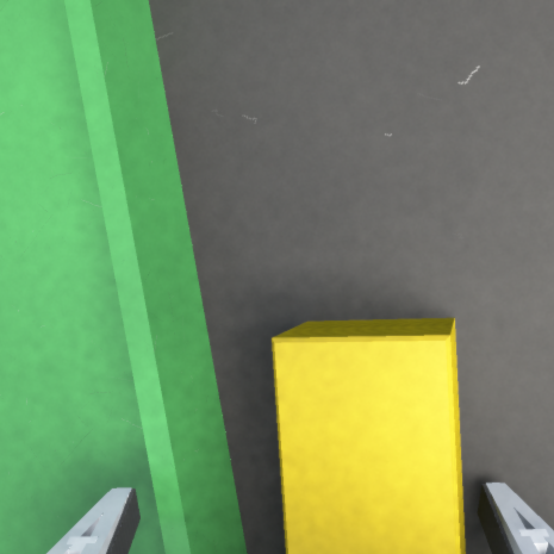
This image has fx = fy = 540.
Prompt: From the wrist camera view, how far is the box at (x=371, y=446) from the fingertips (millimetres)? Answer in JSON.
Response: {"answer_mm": 26}

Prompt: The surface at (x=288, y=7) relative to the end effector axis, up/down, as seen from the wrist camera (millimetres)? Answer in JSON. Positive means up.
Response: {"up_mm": 96}

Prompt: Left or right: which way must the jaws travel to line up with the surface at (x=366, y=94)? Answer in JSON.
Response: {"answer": "right"}

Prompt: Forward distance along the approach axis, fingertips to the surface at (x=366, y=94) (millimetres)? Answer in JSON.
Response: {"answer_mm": 39}

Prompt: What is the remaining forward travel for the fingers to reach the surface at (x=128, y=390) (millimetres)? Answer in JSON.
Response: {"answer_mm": 30}

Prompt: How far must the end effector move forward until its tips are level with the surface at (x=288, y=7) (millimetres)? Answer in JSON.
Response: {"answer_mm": 51}

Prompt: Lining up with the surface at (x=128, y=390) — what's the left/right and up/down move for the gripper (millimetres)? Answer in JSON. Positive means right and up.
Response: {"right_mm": -46, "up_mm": 8}

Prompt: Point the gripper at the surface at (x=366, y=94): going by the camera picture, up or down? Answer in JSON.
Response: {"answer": "up"}

